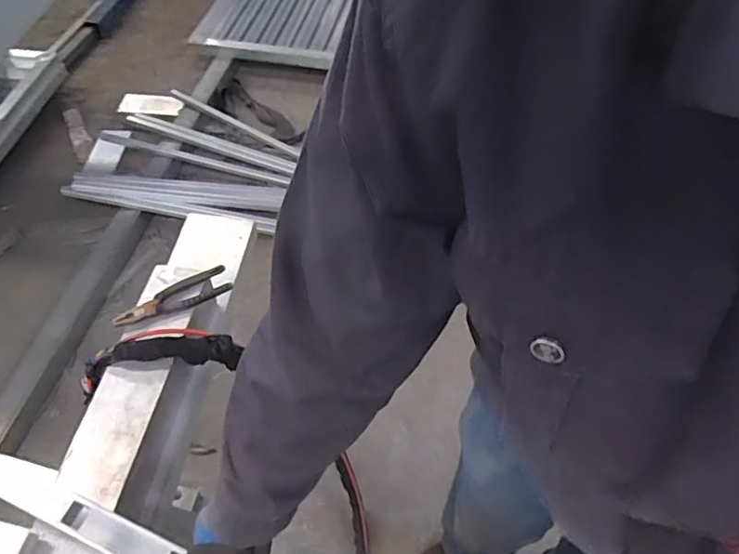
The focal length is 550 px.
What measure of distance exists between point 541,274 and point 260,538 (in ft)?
1.375

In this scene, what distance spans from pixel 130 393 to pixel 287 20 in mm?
1867

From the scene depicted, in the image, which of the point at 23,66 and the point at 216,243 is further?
the point at 23,66

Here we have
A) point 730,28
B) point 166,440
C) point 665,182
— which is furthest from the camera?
point 166,440

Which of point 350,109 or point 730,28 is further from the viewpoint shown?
point 350,109

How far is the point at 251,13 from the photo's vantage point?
2.241m

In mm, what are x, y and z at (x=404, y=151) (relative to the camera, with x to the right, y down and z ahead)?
(16, -60, 263)

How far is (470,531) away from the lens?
2.624ft

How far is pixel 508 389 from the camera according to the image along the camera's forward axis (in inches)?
12.80

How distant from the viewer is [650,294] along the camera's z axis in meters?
0.234

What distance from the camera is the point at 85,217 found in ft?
5.885

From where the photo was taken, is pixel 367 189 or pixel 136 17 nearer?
pixel 367 189

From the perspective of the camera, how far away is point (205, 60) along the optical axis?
2.181m

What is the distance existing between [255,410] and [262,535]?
13.3cm

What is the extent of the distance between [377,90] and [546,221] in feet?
0.307

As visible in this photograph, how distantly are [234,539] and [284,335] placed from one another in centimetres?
23.0

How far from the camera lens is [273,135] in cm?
197.1

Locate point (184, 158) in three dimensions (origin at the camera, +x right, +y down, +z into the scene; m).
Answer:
(-0.647, -0.415, 1.881)

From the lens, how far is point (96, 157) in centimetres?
186.9

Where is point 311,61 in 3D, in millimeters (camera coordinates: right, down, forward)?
(-250, -926, 2356)

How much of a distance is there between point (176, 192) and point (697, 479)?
1738 millimetres

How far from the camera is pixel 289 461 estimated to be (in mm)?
474

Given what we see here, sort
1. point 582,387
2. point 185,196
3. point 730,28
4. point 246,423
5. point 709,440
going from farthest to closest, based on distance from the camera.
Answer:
point 185,196 > point 246,423 > point 582,387 > point 709,440 > point 730,28
